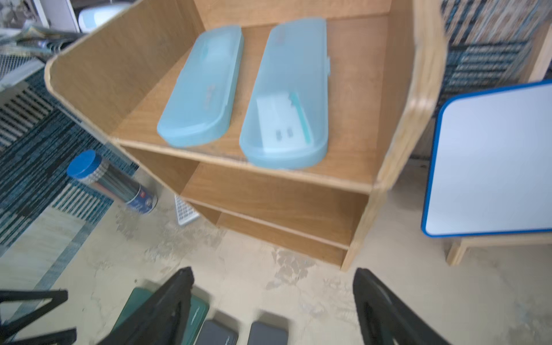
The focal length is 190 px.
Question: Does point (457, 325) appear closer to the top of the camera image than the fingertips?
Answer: no

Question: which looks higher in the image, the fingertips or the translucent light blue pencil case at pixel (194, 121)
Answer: the translucent light blue pencil case at pixel (194, 121)

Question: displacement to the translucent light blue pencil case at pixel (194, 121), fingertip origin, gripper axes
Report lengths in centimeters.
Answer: 7.8 centimeters to the left, then 4.4 centimeters up, then 12.7 centimeters forward

